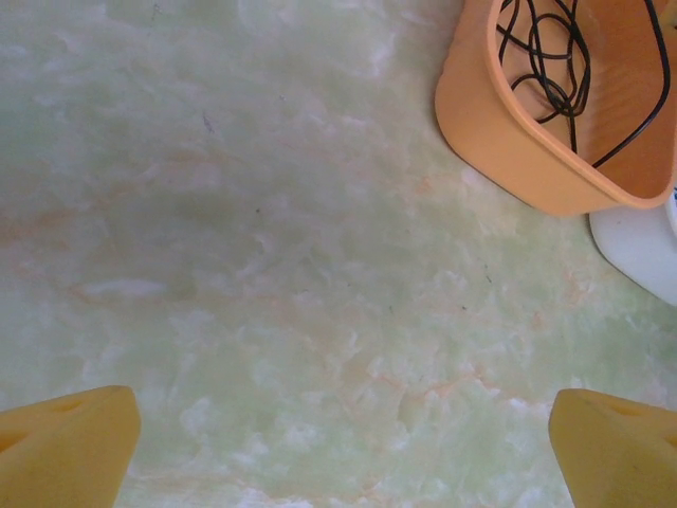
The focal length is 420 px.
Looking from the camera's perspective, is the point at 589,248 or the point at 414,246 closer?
the point at 414,246

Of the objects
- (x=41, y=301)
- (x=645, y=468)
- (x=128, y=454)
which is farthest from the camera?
(x=41, y=301)

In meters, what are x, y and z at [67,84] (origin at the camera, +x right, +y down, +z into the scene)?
(-0.119, -0.074, 0.181)

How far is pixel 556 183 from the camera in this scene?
24.9cm

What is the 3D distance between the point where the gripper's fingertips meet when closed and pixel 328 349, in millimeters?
118

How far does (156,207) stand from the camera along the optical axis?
0.187 meters

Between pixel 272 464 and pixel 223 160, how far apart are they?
0.478 feet

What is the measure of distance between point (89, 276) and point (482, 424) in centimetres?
22.3

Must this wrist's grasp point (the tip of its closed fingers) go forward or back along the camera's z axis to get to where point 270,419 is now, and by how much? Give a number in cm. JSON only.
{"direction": "forward", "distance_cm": 9.7}

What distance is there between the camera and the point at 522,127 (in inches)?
8.56

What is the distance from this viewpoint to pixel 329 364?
0.690ft

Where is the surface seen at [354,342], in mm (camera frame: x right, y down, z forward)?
(9, 47, 219)

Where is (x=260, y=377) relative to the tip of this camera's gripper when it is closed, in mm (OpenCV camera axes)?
(-37, 28, 99)

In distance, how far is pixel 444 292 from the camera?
252 millimetres

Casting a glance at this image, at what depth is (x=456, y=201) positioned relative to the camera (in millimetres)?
269

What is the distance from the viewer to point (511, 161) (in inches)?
9.78

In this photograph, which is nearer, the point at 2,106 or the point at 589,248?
the point at 2,106

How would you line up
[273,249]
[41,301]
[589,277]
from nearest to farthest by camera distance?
[41,301] → [273,249] → [589,277]

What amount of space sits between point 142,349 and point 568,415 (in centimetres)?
15.8

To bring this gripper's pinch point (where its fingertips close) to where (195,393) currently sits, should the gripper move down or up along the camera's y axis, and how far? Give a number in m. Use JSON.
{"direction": "down", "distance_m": 0.031}

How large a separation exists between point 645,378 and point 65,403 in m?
0.389

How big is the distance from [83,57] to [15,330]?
0.121 meters

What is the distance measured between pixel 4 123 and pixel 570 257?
346 millimetres

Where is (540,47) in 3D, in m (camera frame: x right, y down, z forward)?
(0.155, -0.159, 0.317)

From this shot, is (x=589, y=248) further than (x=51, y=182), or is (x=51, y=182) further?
(x=589, y=248)

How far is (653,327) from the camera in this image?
1.119 feet

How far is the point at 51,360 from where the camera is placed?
160 millimetres
